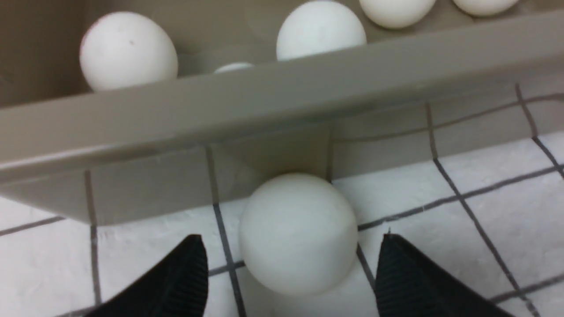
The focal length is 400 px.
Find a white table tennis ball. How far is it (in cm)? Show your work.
Position in the image: (298, 232)
Endpoints: (298, 174), (298, 295)
Apparent size = 295 - 174 = 121 px
Actual size: about 4.1 cm
Depth = focal length * actual size / apparent size = 400 * 4.1 / 121 = 13.6 cm
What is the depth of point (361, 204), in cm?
16.5
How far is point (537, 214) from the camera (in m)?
0.162
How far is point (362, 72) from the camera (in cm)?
8.1
